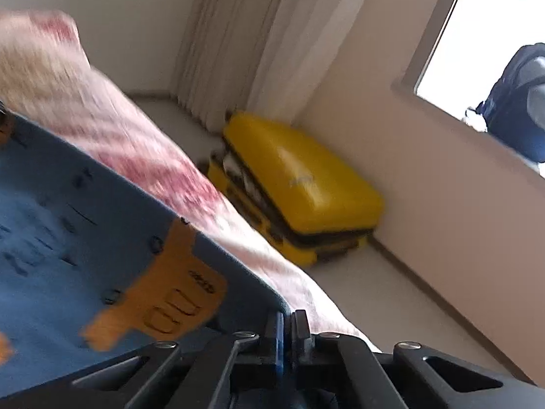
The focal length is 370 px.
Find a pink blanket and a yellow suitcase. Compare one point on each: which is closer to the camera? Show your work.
Pink blanket: at (29, 58), depth ≈ 26.7 cm
Yellow suitcase: at (311, 205), depth ≈ 115.1 cm
Comparison: 26.7 < 115.1
Closer: pink blanket
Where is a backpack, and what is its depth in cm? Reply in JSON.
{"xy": [538, 101], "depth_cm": 99.1}
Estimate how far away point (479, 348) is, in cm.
122.2
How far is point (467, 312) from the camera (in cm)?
126.5
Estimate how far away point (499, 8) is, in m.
1.27
